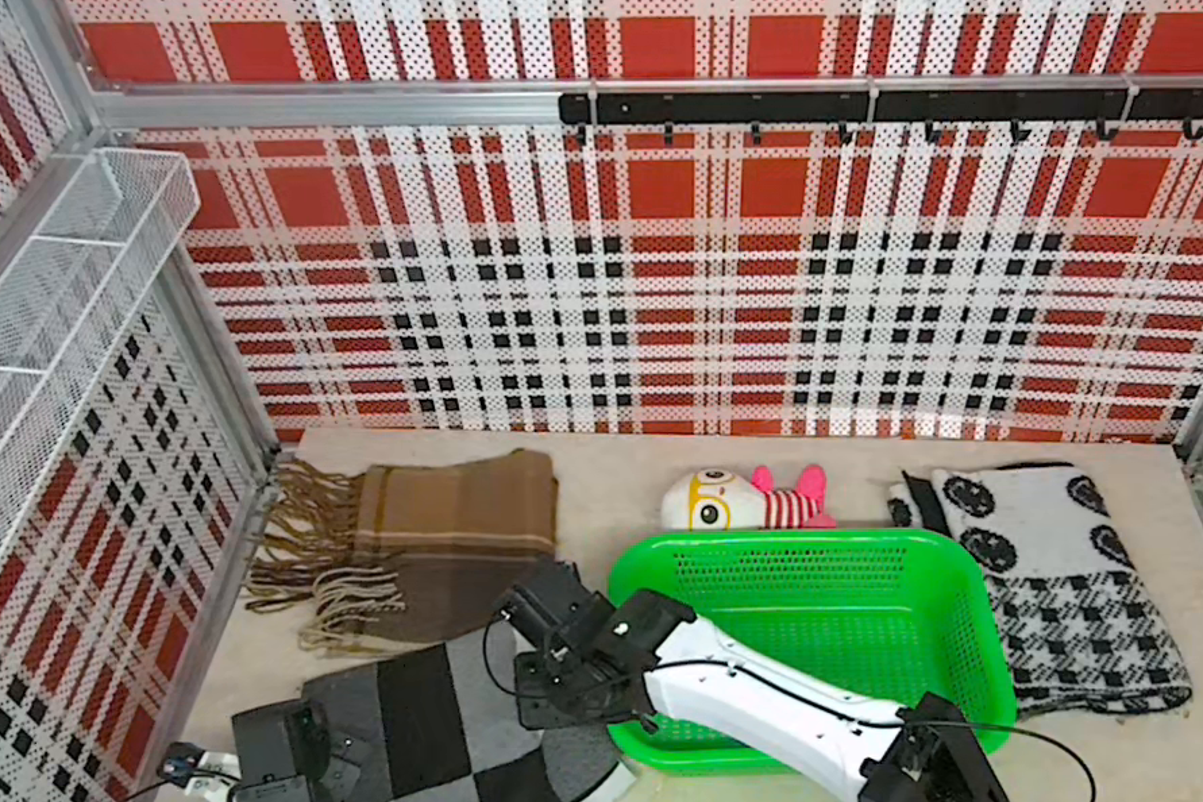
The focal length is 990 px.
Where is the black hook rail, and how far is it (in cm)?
(837, 110), 90.3 cm
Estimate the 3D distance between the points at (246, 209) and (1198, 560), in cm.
110.8
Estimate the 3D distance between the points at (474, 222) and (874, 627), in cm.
60.6
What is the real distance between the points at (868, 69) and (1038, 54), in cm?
15.5
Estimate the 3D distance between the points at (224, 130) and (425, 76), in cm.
21.3
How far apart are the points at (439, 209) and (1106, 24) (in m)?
0.66
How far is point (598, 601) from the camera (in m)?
0.77
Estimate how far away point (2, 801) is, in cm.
81.1
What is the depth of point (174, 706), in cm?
106.4
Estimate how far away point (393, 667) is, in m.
1.03
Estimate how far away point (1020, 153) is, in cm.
98.9
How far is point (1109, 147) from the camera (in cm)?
98.6
